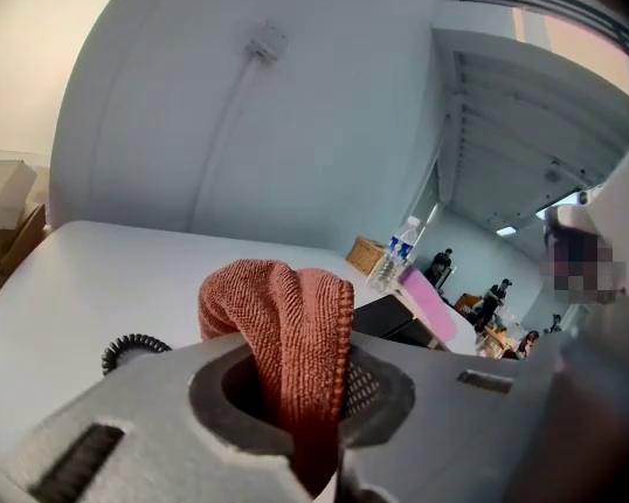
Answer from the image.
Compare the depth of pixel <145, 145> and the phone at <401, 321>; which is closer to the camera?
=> The phone at <401, 321>, by the look of it.
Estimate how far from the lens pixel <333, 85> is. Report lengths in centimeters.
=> About 45.3 cm.
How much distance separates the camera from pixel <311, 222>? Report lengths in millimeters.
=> About 755 mm.
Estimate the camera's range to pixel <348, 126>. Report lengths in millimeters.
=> Around 599 mm.
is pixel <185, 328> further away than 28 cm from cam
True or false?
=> False
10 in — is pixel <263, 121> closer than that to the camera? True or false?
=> False
